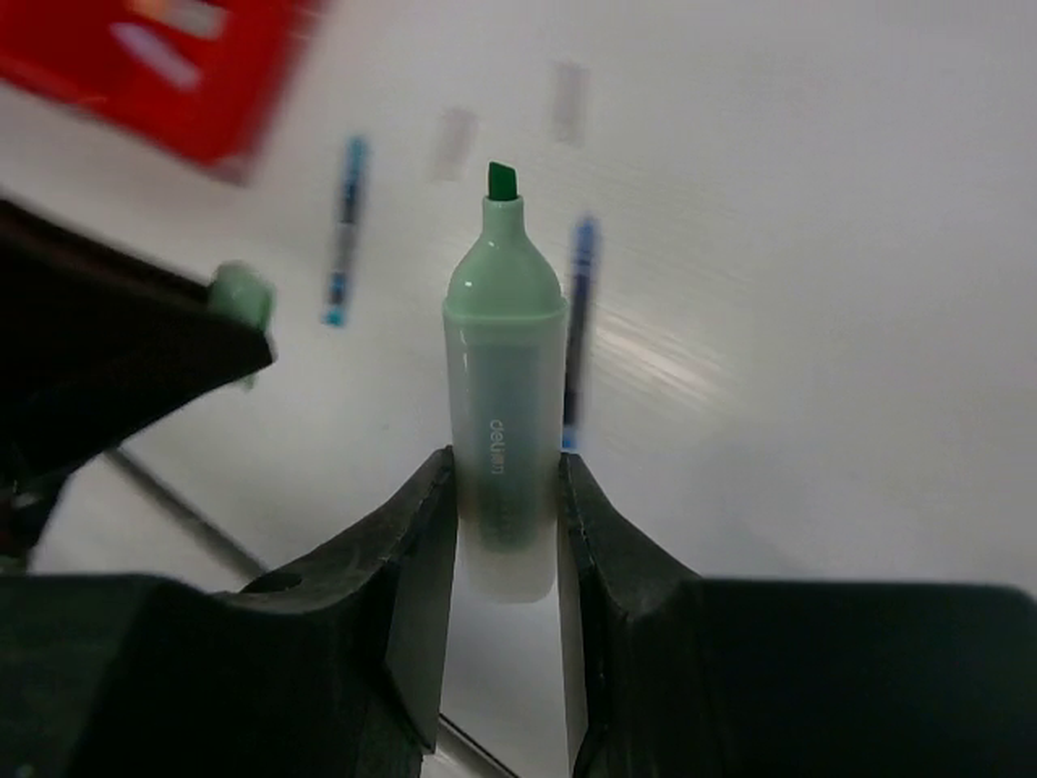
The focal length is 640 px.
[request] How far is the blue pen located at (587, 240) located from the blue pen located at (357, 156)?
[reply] 160 millimeters.
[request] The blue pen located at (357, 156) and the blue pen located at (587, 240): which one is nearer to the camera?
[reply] The blue pen located at (587, 240).
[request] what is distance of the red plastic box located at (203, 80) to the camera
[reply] 378 millimeters.
